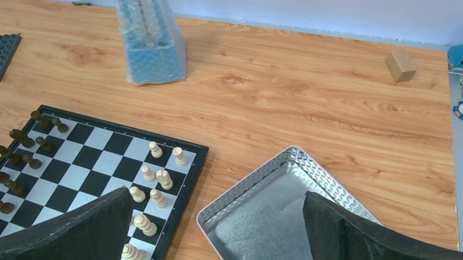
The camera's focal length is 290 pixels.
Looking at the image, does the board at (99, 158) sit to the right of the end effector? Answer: no
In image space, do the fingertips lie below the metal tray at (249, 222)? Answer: No.
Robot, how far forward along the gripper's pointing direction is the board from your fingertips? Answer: Around 203 mm forward.
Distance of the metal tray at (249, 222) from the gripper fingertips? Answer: About 259 mm straight-line.
